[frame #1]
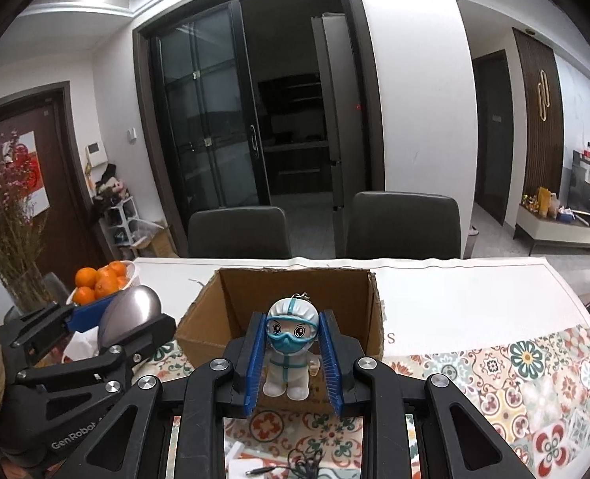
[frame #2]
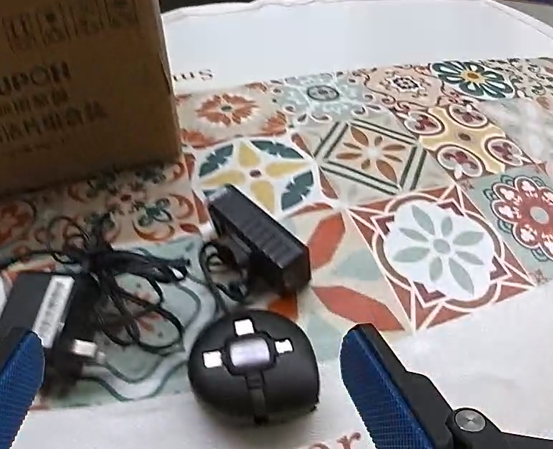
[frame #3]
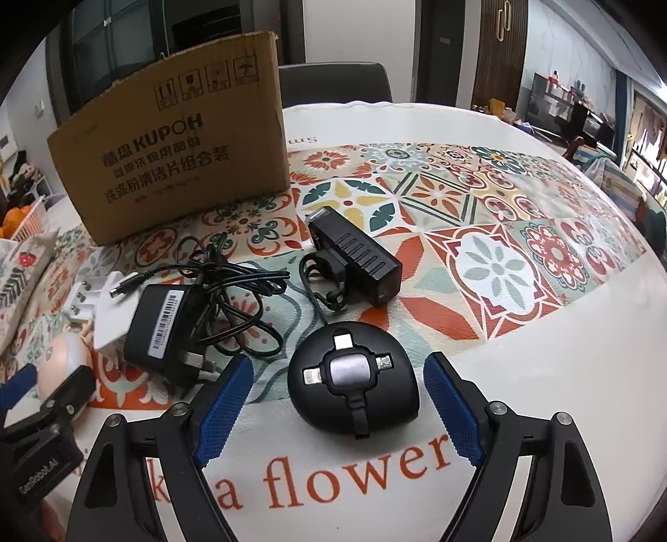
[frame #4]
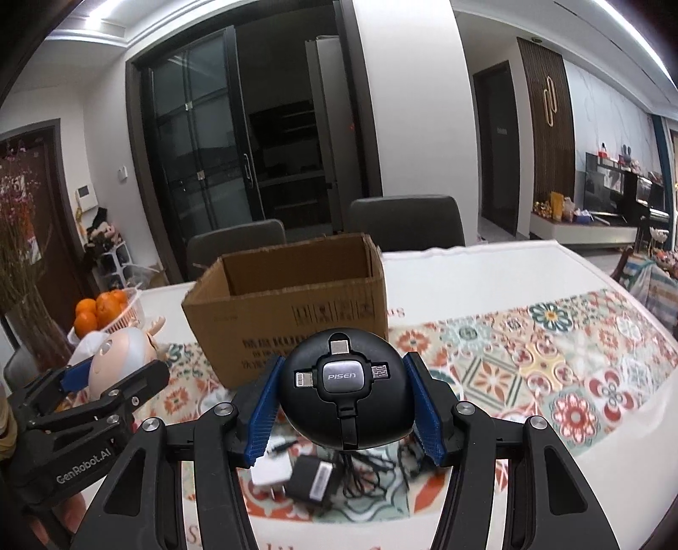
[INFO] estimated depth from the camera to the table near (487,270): 52 cm
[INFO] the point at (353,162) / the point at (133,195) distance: 152 cm
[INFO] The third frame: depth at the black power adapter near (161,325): 11 cm
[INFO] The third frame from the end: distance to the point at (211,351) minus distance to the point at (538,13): -192 cm
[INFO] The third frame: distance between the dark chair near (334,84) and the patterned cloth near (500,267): 70 cm
